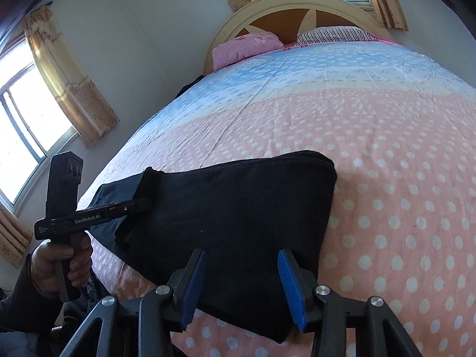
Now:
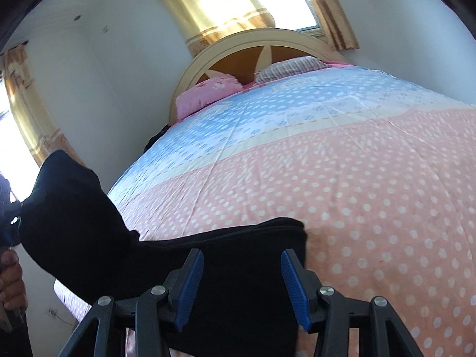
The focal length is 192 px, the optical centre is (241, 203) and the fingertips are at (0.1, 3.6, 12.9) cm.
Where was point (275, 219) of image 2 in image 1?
[303, 151]
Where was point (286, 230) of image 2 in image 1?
[314, 162]
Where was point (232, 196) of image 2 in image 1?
[258, 134]
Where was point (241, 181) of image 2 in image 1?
[270, 121]
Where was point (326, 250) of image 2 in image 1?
[355, 199]
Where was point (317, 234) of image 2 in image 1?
[347, 179]
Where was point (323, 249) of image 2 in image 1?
[351, 197]
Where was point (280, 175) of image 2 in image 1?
[313, 119]
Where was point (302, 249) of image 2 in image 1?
[329, 190]
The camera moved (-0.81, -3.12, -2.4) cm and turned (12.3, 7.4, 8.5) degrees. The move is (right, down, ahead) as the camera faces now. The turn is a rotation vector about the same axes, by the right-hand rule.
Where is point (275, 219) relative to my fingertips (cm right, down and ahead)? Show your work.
Same point in image 1: (303, 151)
Lens distortion: too large to triangulate
Depth ~ 19.6 cm
Right of the camera = (x - centre x) * depth / focal length = (275 - 241) * 19.6 / 192 = 3.5 cm
Down from the camera = (y - centre y) * depth / focal length = (219 - 203) * 19.6 / 192 = 1.6 cm
From the fingertips = (right, down, depth) - fingertips = (3.5, 1.6, 19.6) - (0.1, 3.6, 12.9) = (3.4, -2.0, 6.7) cm
Between the fingers? no
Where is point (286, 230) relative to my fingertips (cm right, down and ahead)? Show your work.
Same point in image 1: (314, 162)
Lens distortion: too large to triangulate
Depth ~ 17.7 cm
Right of the camera ~ 4.3 cm
Down from the camera ~ 2.5 cm
From the fingertips = (right, down, depth) - fingertips = (4.3, 2.5, 17.7) - (0.1, 3.6, 12.9) = (4.2, -1.1, 4.8) cm
Between the fingers? no
